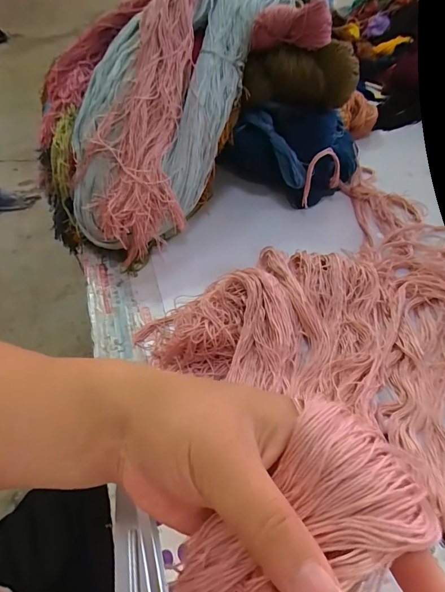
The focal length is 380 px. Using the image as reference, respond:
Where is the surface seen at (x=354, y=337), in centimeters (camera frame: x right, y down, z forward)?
(13.4, 4.2, 38.7)

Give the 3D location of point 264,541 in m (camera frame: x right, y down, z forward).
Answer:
(0.014, 0.082, 0.127)

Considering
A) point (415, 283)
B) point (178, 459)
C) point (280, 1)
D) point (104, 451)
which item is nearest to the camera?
point (178, 459)

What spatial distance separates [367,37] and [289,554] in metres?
0.946

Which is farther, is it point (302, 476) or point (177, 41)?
point (177, 41)

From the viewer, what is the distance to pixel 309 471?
0.147 m

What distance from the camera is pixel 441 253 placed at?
0.462 m

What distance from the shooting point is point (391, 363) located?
1.224 ft

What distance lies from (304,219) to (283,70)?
18.4 cm

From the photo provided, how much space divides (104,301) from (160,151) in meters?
0.183

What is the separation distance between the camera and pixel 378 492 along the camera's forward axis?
0.138 m

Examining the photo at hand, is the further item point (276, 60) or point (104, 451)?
point (276, 60)

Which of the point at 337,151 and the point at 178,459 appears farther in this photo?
the point at 337,151

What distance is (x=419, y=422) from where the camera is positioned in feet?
1.122

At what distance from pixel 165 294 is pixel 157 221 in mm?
89

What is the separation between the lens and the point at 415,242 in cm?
47.7

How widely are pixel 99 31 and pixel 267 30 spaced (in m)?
0.209

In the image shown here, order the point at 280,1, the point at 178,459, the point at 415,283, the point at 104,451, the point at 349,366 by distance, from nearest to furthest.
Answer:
the point at 178,459 → the point at 104,451 → the point at 349,366 → the point at 415,283 → the point at 280,1

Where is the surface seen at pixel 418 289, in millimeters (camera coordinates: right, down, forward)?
(216, -7, 420)

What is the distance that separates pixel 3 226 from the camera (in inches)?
56.15

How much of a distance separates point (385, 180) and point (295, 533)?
21.82 inches

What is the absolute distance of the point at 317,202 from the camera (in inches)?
21.06

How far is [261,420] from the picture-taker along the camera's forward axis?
6.39 inches
